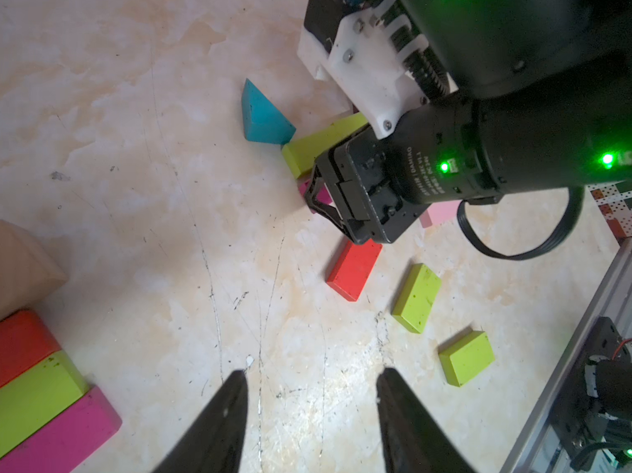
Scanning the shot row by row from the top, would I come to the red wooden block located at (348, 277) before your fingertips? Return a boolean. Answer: True
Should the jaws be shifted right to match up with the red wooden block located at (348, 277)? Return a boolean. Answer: True
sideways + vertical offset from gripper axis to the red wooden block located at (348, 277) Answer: 3.2 centimetres right / 6.4 centimetres down
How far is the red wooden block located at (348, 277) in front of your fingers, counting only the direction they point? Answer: 14.4 centimetres
